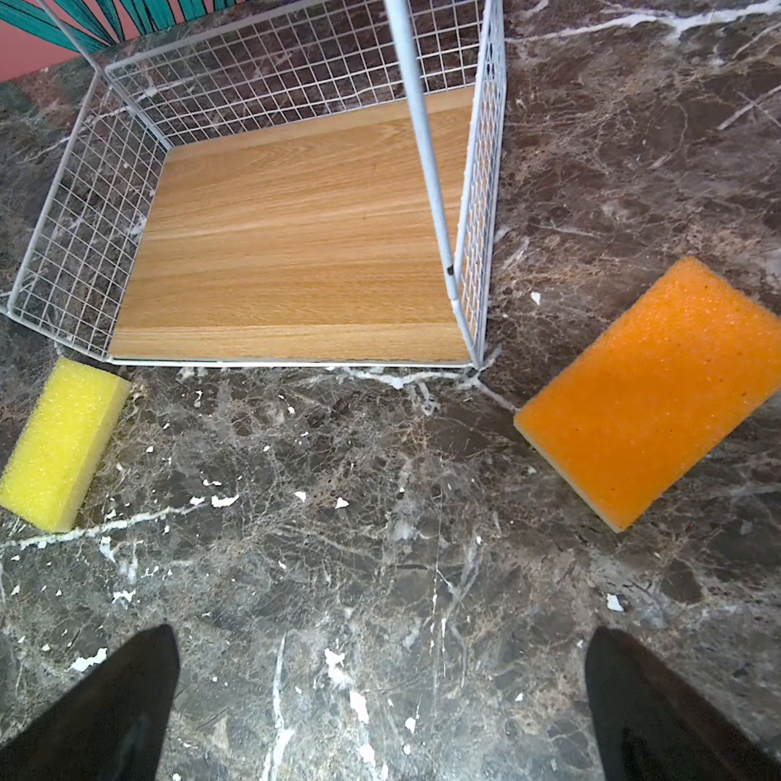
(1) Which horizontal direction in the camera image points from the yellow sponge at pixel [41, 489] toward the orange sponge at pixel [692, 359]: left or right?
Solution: right
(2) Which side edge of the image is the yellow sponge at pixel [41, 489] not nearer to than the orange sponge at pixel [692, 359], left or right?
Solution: right
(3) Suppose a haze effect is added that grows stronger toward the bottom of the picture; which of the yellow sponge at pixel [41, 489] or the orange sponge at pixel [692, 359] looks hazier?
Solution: the yellow sponge
